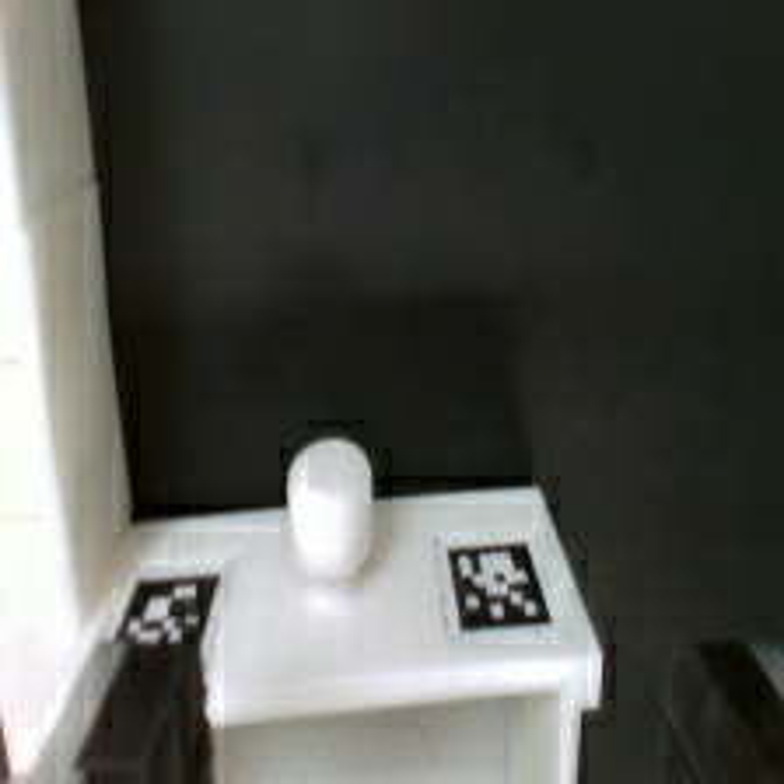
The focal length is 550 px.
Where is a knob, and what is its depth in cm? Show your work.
Location: (330, 505)
Edges: (288, 507), (372, 507)
Size in the image = 372 − 288 = 84 px
True size ≈ 1.8 cm
Depth = focal length × true size ÷ size in the image = 550 × 1.8 ÷ 84 = 11.8 cm
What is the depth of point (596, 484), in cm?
15.7
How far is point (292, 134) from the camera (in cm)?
13.2
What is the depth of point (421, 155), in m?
0.135
